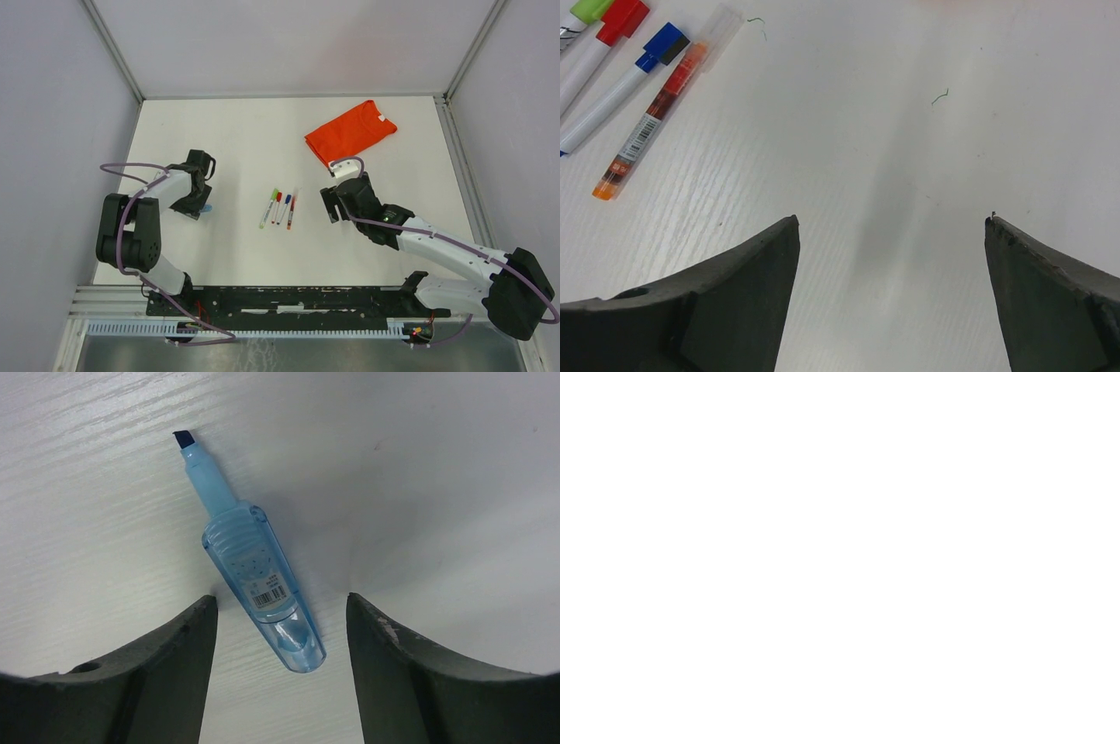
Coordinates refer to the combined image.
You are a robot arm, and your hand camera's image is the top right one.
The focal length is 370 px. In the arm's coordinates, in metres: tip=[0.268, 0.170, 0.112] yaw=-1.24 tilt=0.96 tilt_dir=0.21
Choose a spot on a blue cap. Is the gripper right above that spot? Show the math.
Blue cap: pixel (666, 42)
Going straight down, the gripper lands at: (867, 217)
Gap right in the picture: about -0.124 m
Gap up in the picture: about 0.106 m
Picture right, in the arm's axes = (cos(yaw), sin(yaw)) = (cos(-1.24), sin(-1.24)) = (0.325, -0.946)
Picture up, in the arm's axes = (-sin(yaw), cos(yaw)) = (0.946, 0.325)
Move = gap right * picture right + gap up * picture up = -0.124 * (0.325, -0.946) + 0.106 * (0.946, 0.325) = (0.060, 0.152) m
Target = tip + move = (0.268, 0.170) + (0.060, 0.152) = (0.328, 0.322) m
Distance to move = sqrt(0.060^2 + 0.152^2) = 0.163 m
Lined up (within 0.02 m)? 0.163 >= 0.02, so no
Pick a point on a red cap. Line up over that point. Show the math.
Red cap: pixel (620, 17)
Going straight down, the gripper lands at: (867, 217)
Gap right in the picture: about -0.151 m
Gap up in the picture: about 0.121 m
Picture right, in the arm's axes = (cos(yaw), sin(yaw)) = (cos(-1.24), sin(-1.24)) = (0.325, -0.946)
Picture up, in the arm's axes = (-sin(yaw), cos(yaw)) = (0.946, 0.325)
Move = gap right * picture right + gap up * picture up = -0.151 * (0.325, -0.946) + 0.121 * (0.946, 0.325) = (0.065, 0.182) m
Target = tip + move = (0.268, 0.170) + (0.065, 0.182) = (0.333, 0.352) m
Distance to move = sqrt(0.065^2 + 0.182^2) = 0.193 m
Lined up before the move (within 0.02 m)? 0.193 >= 0.02, so no
